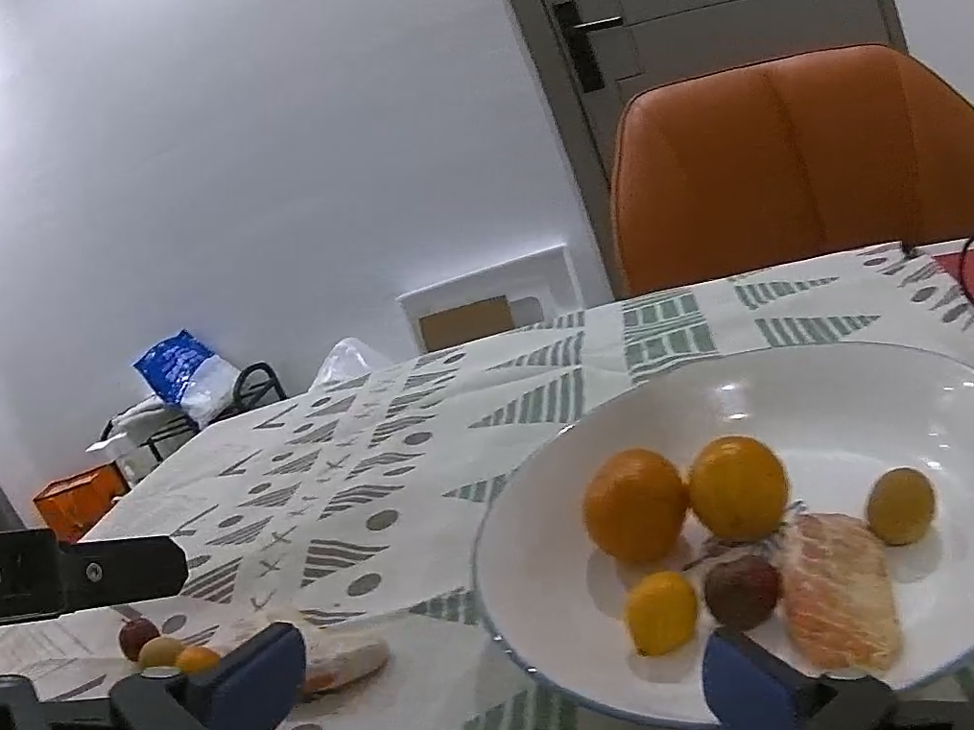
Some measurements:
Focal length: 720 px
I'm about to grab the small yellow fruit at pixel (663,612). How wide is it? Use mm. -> ~24 mm
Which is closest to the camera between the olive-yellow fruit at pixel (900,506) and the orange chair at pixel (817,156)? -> the olive-yellow fruit
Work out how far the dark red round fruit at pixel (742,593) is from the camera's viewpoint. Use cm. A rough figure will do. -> ~21 cm
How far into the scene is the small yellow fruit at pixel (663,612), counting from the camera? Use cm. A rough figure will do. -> ~22 cm
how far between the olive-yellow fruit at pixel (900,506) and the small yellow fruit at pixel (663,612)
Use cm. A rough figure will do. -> ~9 cm
